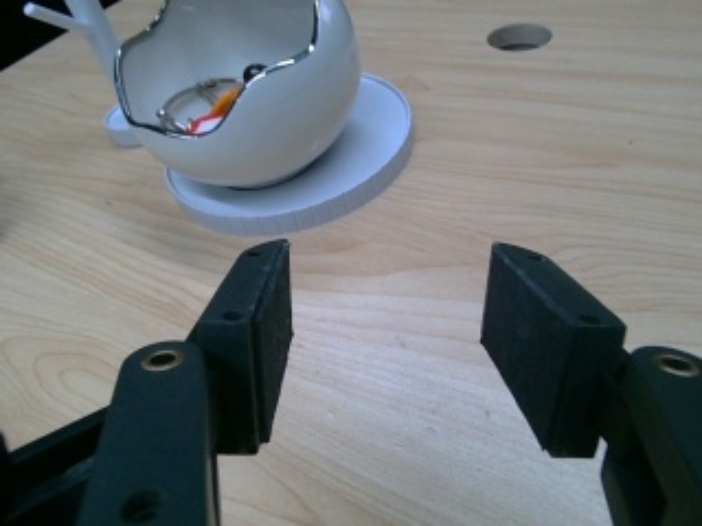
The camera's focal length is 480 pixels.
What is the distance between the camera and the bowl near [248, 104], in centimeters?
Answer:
About 22 centimeters
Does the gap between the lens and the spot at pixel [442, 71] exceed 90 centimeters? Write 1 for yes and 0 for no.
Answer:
0
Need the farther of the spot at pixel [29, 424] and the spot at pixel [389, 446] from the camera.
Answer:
The spot at pixel [29, 424]
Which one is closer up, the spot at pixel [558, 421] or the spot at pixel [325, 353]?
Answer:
The spot at pixel [558, 421]
